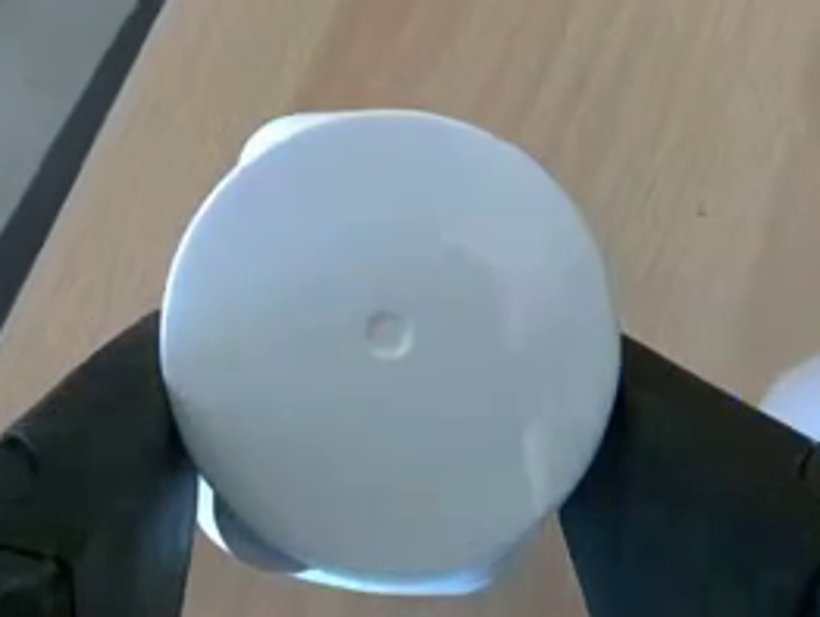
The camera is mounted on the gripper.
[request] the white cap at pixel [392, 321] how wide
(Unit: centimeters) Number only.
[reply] 3.8
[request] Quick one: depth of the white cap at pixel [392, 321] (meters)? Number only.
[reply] 0.082
